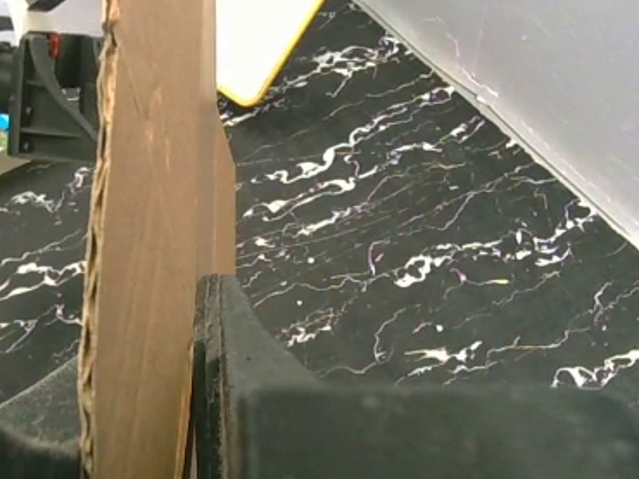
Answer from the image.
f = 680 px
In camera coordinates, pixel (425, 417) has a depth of 3 cm.
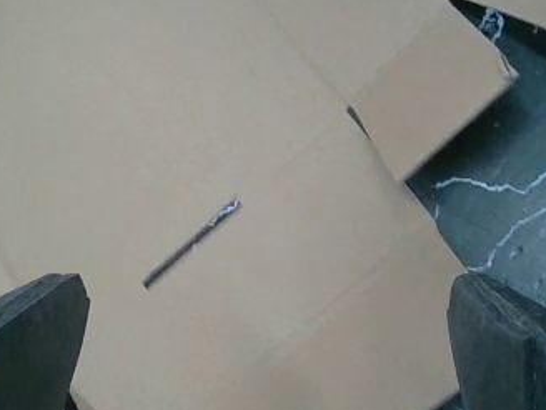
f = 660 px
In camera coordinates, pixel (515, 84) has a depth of 24 cm.
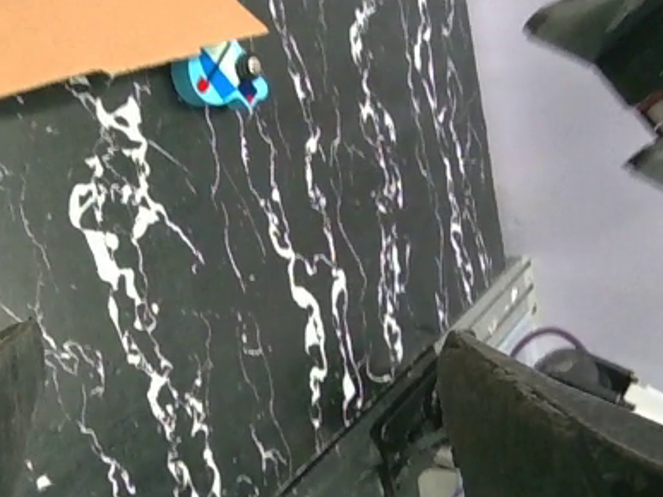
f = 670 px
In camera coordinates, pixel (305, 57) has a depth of 46 cm.
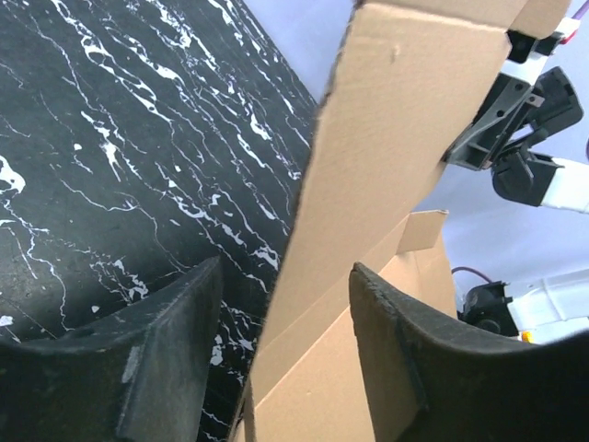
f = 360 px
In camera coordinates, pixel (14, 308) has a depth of 20 cm.
